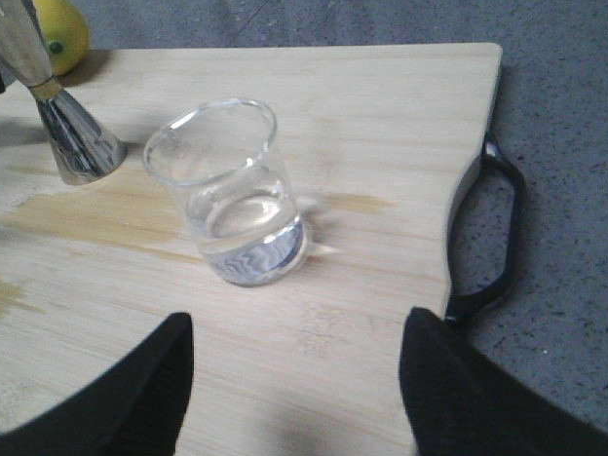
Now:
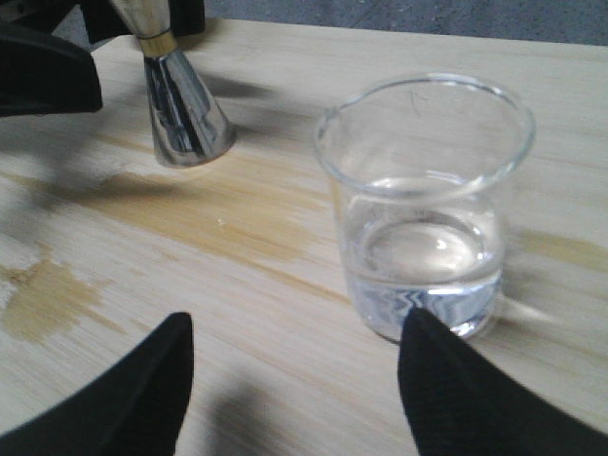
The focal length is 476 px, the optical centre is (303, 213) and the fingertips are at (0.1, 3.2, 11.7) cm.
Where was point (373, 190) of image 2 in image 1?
[195, 182]
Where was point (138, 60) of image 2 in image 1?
[34, 103]
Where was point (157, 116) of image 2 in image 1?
[56, 145]
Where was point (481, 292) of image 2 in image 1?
[286, 237]
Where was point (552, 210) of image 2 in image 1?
[351, 177]
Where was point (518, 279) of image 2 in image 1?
[322, 228]
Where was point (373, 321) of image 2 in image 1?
[220, 272]
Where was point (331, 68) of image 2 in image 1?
[205, 85]
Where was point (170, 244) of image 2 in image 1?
[76, 244]
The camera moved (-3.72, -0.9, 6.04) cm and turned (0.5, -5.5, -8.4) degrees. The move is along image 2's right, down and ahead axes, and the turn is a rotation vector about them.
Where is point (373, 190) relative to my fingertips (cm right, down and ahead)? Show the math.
Same point in image 1: (195, 182)
Lens distortion: small
Without the rotation = (195, 182) rotated by (-0.5, 5.5, 8.4) degrees = (247, 175)
Parallax in x = 247 - 373 = -126 px
Pixels from centre = 247 - 303 = -56 px
Depth = (focal length * move right - pixels from centre * move ahead) / parallax = (476 * (-3.72) - (-56) * 6.04) / (-126) = (-1770.72 - (-338.24)) / (-126) = -1432.48 / (-126) = 11.4 cm
Right of the camera = (x - centre x) * depth / focal length = (373 - 303) * 11.4 / 476 = 1.7 cm
Down from the camera = (y - centre y) * depth / focal length = (190 - 213) * 11.4 / 476 = -0.6 cm
From the fingertips = (right, down, depth) - fingertips = (1.7, -0.6, 11.4) - (0.1, 3.2, 11.7) = (1.6, -3.8, -0.3) cm
Is that point where the fingertips would close? no
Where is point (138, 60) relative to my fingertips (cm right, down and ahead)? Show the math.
Same point in image 1: (34, 103)
Lens distortion: small, but the point shifts too little to triangulate reliably
Depth: about 31.5 cm
Right of the camera: about -10.8 cm
Down from the camera: about -10.0 cm
From the fingertips = (right, down, depth) - fingertips = (-10.8, -10.0, 31.5) - (0.1, 3.2, 11.7) = (-10.9, -13.2, 19.8) cm
Is that point where the fingertips would close? no
